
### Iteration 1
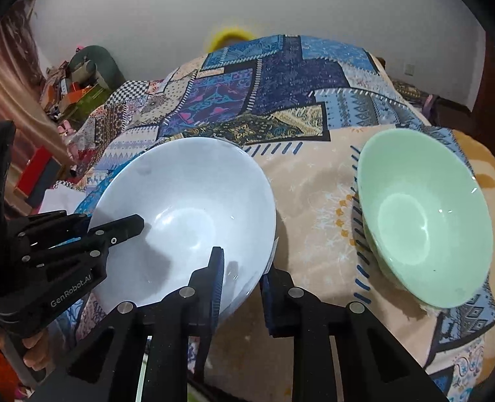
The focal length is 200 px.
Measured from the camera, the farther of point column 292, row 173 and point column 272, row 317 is point column 292, row 173.

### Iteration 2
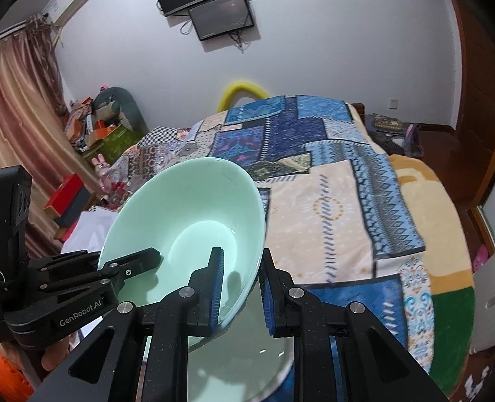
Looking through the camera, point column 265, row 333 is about 20.0 cm away.
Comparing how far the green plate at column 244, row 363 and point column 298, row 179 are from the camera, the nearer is the green plate at column 244, row 363.
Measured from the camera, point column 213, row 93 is 139.6 cm away.
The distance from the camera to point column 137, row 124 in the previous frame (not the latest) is 44.0 cm.
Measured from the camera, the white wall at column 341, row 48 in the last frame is 100.8 cm away.
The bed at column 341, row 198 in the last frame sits 33.3 cm from the camera.
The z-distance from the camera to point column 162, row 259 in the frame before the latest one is 15.2 cm.
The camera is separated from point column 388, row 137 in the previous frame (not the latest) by 12.9 cm.
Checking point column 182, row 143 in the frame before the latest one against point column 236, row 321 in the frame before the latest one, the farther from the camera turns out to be point column 182, row 143 in the frame before the latest one.
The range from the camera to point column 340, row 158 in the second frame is 45.2 cm.
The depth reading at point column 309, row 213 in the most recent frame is 32.7 cm.
